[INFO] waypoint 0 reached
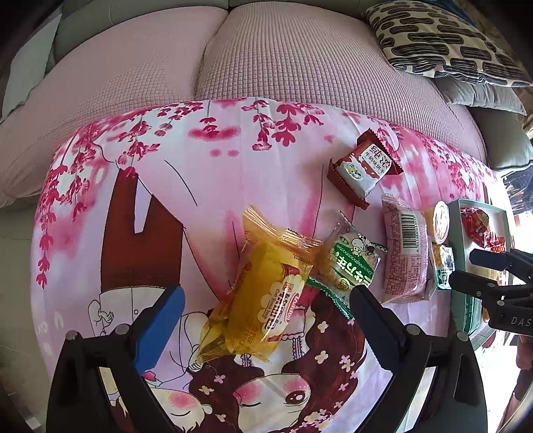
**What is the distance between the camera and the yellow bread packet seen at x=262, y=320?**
110 millimetres

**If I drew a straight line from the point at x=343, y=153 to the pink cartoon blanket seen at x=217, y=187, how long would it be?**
135 millimetres

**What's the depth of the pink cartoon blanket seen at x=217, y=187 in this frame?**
171 millimetres

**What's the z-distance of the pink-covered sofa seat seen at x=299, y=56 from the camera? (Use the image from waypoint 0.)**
229 millimetres

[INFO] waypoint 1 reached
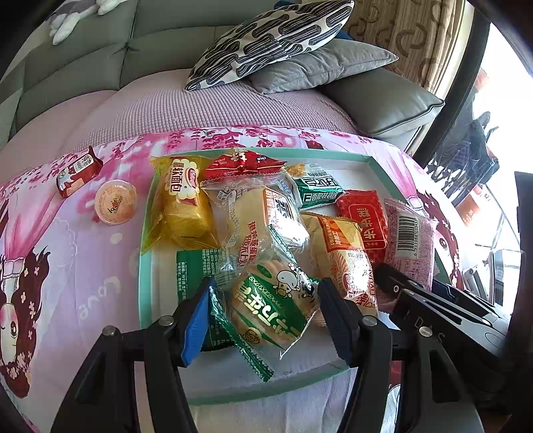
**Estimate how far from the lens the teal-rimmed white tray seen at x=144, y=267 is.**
132 millimetres

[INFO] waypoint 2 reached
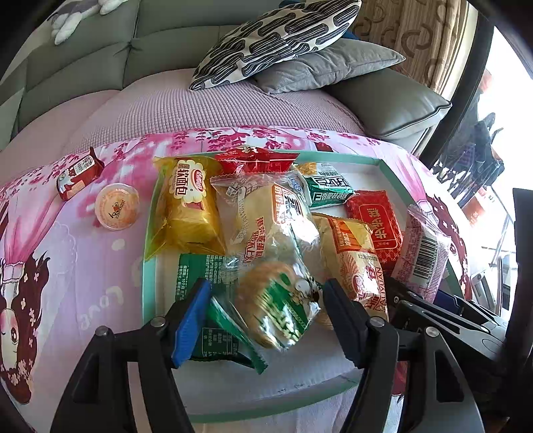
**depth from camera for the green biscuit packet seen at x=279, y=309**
102 millimetres

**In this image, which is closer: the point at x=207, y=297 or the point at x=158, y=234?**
The point at x=207, y=297

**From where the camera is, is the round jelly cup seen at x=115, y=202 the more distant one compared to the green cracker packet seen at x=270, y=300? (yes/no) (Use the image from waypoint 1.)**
Yes

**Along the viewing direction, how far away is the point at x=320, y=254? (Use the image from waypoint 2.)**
142 millimetres

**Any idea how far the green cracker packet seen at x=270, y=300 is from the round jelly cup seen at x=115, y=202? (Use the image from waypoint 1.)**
178 millimetres

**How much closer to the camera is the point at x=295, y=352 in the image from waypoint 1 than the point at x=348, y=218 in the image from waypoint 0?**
49 millimetres

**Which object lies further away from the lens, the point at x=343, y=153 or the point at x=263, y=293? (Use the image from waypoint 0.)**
The point at x=343, y=153

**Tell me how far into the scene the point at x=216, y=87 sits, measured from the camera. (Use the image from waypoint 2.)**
369 millimetres

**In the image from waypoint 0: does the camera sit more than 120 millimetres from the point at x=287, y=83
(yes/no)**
Yes

